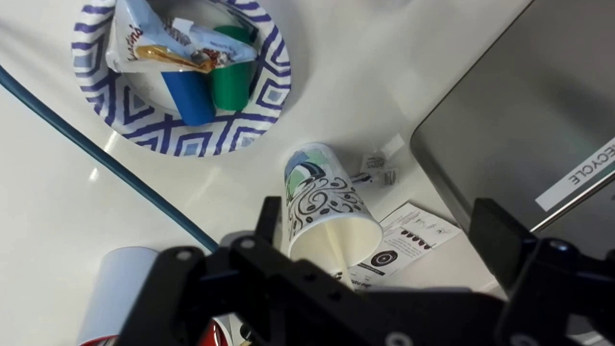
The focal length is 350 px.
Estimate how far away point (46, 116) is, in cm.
24.3
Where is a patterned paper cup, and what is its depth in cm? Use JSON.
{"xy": [327, 209], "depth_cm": 29.4}
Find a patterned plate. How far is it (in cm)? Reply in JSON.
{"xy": [152, 128], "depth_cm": 29.3}
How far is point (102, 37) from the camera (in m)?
0.232
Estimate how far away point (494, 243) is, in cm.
14.1
